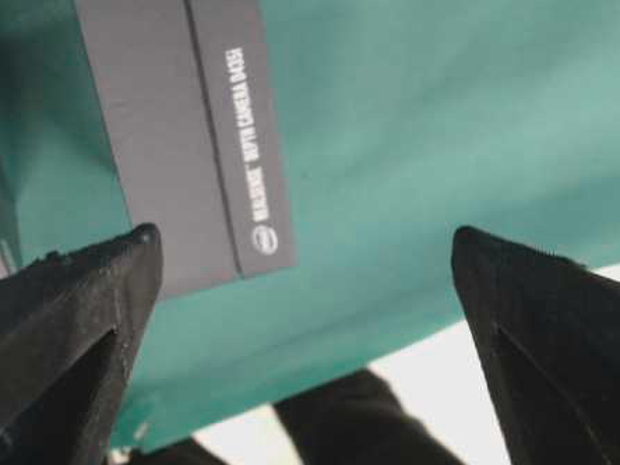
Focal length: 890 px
Question: The spot at pixel [78, 200] vs the spot at pixel [391, 302], which is nearer the lens?
Answer: spot at pixel [78, 200]

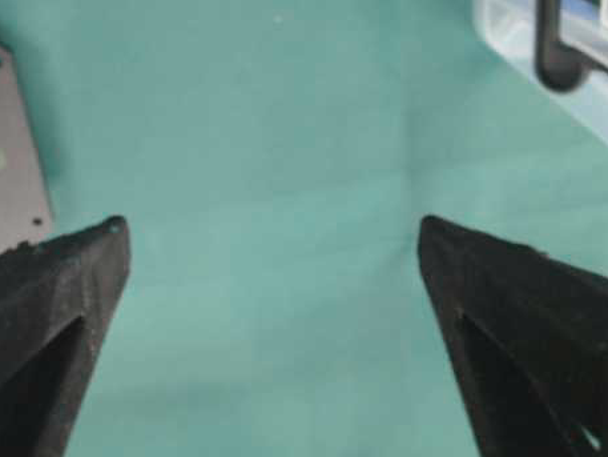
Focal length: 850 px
Question: The spot at pixel [79, 347] vs the spot at pixel [391, 381], which is nearer the lens?
Answer: spot at pixel [79, 347]

